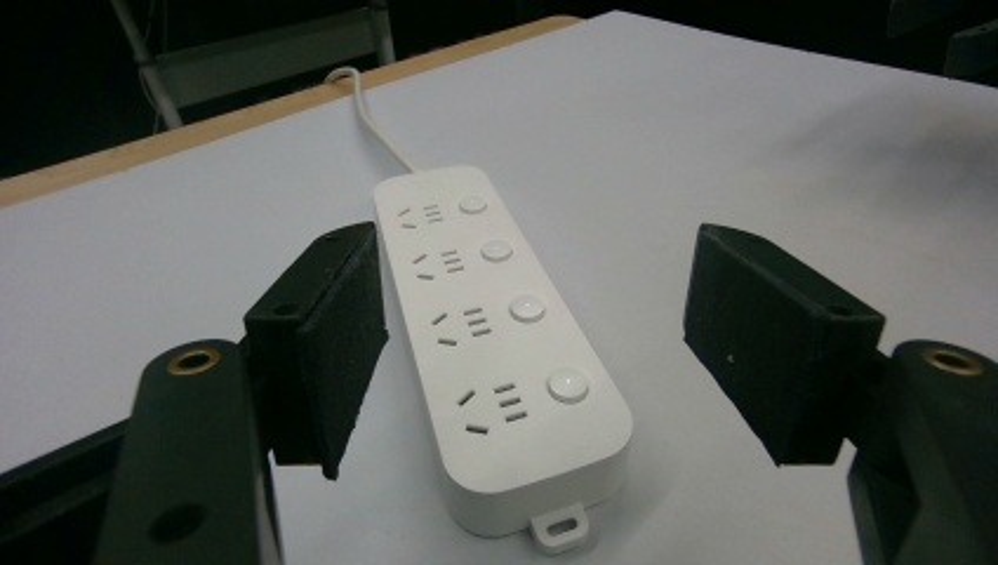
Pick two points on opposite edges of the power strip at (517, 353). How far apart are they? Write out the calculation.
Physical span ≈ 6.7 cm
Edges: (419, 378), (583, 338)
Apparent span = √((583 − 419)² + (378 − 338)²) = 169 px
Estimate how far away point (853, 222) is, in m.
0.310
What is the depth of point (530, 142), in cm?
40.2
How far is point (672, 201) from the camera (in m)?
0.333
